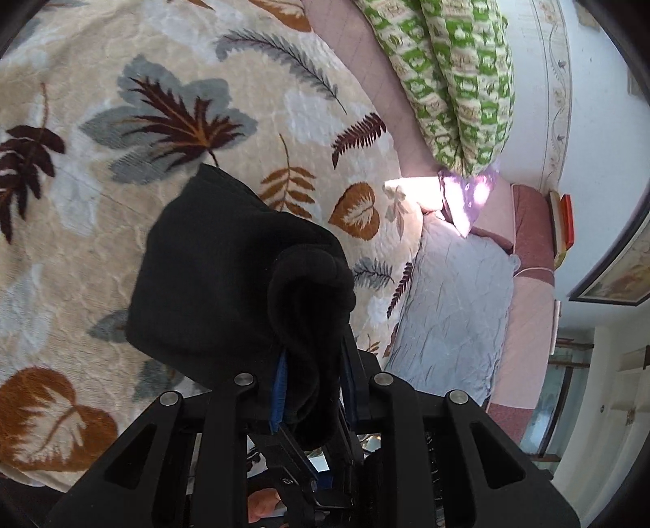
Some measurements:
(1) Please estimate how far the surface at (x=341, y=187) lies from the surface at (x=324, y=197). (Unit: inches) No need to be exact. Leave out the unit.
Solution: 2
(2) How much distance separates the camera from the surface at (x=324, y=197)? (Unit: inches) No need to be exact. Leave out the unit.
Solution: 13
(3) what's the real distance the surface at (x=417, y=197) to the surface at (x=362, y=393)
(Unit: inches) No need to be exact. Leave out the unit.
Solution: 27
(4) How far off is the surface at (x=362, y=393) from whoever took this picture? (Unit: inches) No need to be exact. Leave out the unit.
Solution: 3
(5) What's the distance from my viewpoint to the surface at (x=126, y=235)? (Unit: inches) No need to be exact. Leave out the unit.
Solution: 6
